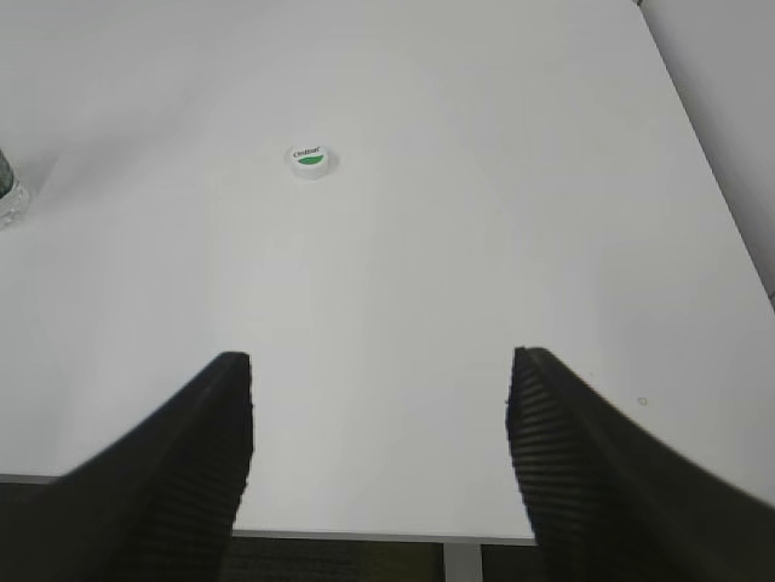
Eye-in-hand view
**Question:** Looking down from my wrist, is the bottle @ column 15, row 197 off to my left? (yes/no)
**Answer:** Yes.

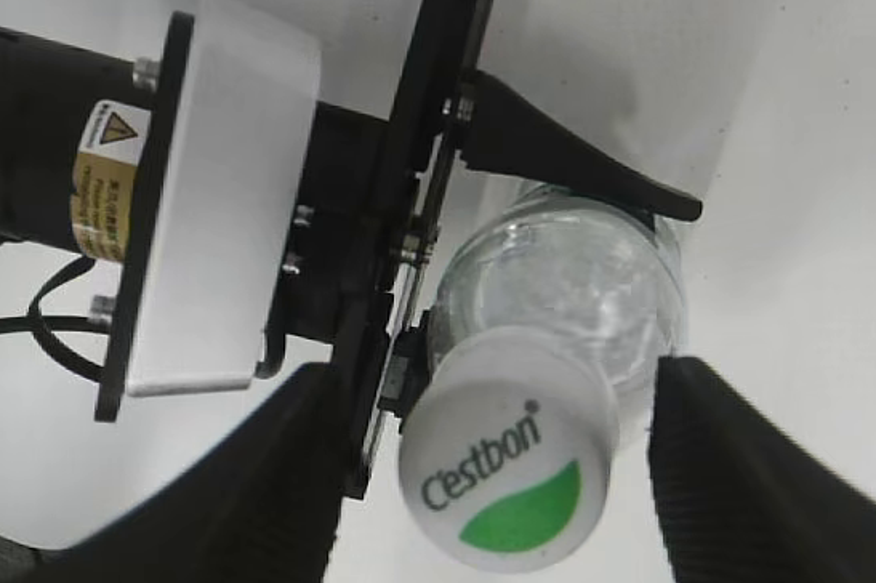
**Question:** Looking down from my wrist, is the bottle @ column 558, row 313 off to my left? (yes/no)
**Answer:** No.

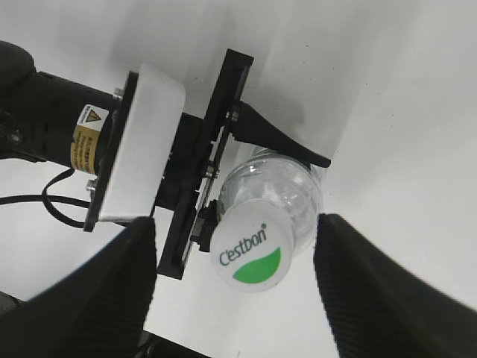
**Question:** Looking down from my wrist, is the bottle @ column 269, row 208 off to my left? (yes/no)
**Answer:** No.

